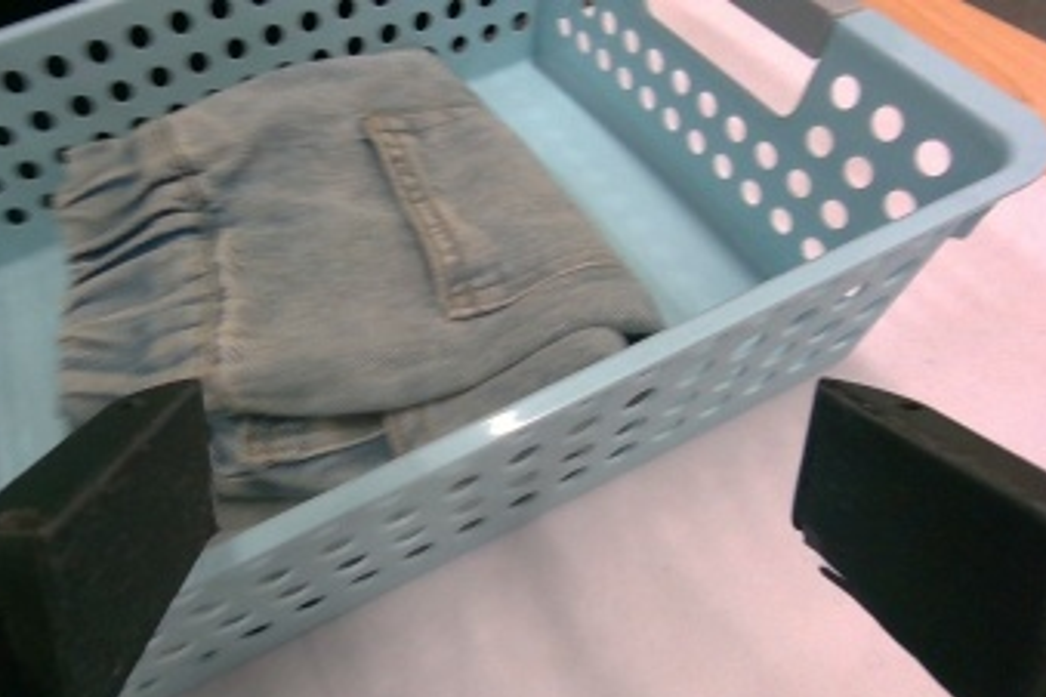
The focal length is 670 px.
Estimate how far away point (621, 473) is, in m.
0.199
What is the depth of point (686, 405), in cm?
17.2
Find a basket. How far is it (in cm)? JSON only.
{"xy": [776, 217], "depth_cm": 21.9}
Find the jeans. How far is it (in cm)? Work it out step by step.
Pixel: (337, 257)
Edge pixels: (64, 372), (549, 181)
Apparent size = sqrt((549 - 64)**2 + (372 - 181)**2) = 521 px
Actual size ~ 14.7 cm
Distance from the camera = focal length * actual size / apparent size = 670 * 14.7 / 521 = 18.9 cm
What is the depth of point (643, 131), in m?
0.263
